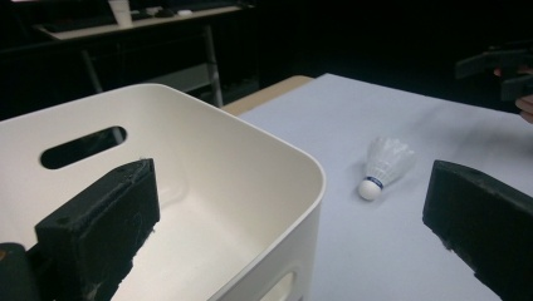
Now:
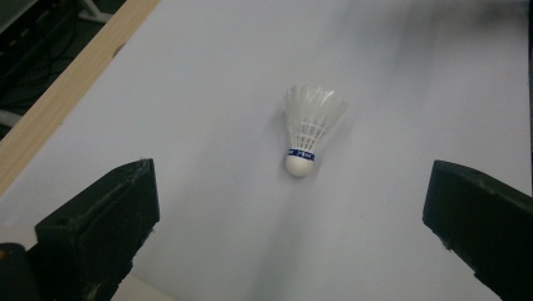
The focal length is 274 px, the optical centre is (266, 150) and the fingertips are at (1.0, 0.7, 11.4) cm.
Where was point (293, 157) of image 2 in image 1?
[367, 182]
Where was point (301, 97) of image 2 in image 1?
[382, 143]
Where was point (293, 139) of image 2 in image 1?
[369, 171]
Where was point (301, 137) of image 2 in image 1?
[376, 170]
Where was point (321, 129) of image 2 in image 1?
[392, 169]
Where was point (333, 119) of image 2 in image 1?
[403, 168]
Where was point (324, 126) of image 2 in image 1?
[396, 168]
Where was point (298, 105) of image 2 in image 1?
[379, 149]
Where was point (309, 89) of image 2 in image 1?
[390, 139]
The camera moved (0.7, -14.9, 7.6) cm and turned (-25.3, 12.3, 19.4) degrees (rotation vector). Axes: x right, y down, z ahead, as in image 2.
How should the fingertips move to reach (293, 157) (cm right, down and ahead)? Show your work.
Match in image 1: (367, 182)
Lens distortion: small
Corrected for the turn = (367, 182) rotated by (25.3, -12.3, -19.4) degrees = (293, 34)
Shift in y = 34 − 157 = -123 px
Pixels from centre = 34 − 150 = -116 px
Depth = (focal length × move down − pixels from centre × move ahead) ÷ shift = (274 × (-14.9) − (-116) × 7.6) ÷ (-123) = (-4082.6 − (-881.6)) ÷ (-123) = -3201 ÷ (-123) = 26.0 cm
Right of the camera = (x − centre x) × depth ÷ focal length = (293 − 266) × 26.0 ÷ 274 = 2.6 cm
Down from the camera = (y − centre y) × depth ÷ focal length = (157 − 150) × 26.0 ÷ 274 = 0.7 cm
Offset = (right, down, depth) − fingertips = (2.6, 0.7, 26.0) − (1.0, 0.7, 11.4) = (1.6, 0.0, 14.6) cm
Between the fingers? no
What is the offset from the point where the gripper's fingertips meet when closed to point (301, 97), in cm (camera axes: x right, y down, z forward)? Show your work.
Match in image 1: (382, 143)
Lens distortion: small
Corrected for the turn = (382, 143) rotated by (25.3, -12.3, -19.4) degrees = (298, -15)
Shift in y = -15 − 97 = -112 px
Pixels from centre = -15 − 150 = -165 px
Depth = (focal length × move down − pixels from centre × move ahead) ÷ shift = (274 × (-14.9) − (-165) × 7.6) ÷ (-112) = (-4082.6 − (-1254)) ÷ (-112) = -2828.6 ÷ (-112) = 25.3 cm
Right of the camera = (x − centre x) × depth ÷ focal length = (301 − 266) × 25.3 ÷ 274 = 3.2 cm
Down from the camera = (y − centre y) × depth ÷ focal length = (97 − 150) × 25.3 ÷ 274 = -4.9 cm
Offset = (right, down, depth) − fingertips = (3.2, -4.9, 25.3) − (1.0, 0.7, 11.4) = (2.2, -5.6, 13.9) cm
Between the fingers? no
